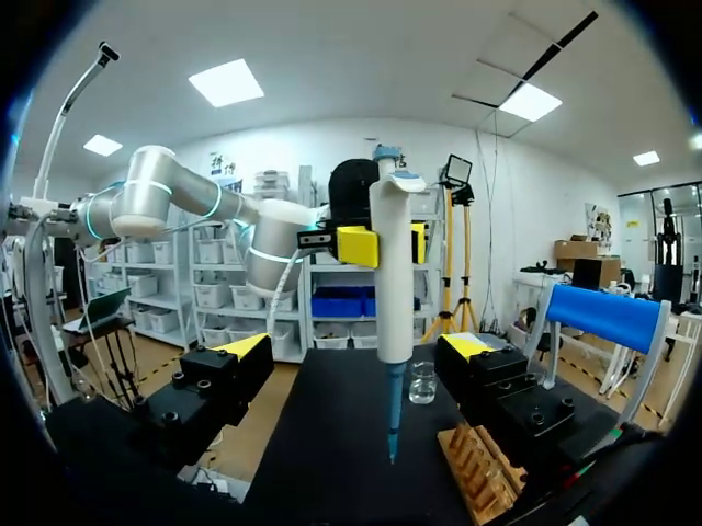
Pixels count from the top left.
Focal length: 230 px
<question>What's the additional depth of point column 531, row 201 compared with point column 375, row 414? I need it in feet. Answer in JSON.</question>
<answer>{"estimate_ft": 6.7}</answer>
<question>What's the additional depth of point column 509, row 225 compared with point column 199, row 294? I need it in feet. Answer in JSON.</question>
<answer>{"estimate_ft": 1.9}</answer>
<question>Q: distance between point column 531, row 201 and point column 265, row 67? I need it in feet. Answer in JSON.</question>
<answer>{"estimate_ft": 11.3}</answer>
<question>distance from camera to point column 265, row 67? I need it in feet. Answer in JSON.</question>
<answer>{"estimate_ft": 4.5}</answer>
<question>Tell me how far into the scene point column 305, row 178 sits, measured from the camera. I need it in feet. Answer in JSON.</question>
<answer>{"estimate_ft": 6.0}</answer>
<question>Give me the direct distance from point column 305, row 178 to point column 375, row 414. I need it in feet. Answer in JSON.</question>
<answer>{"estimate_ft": 6.0}</answer>
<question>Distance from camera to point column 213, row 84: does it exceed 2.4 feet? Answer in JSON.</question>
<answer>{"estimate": true}</answer>
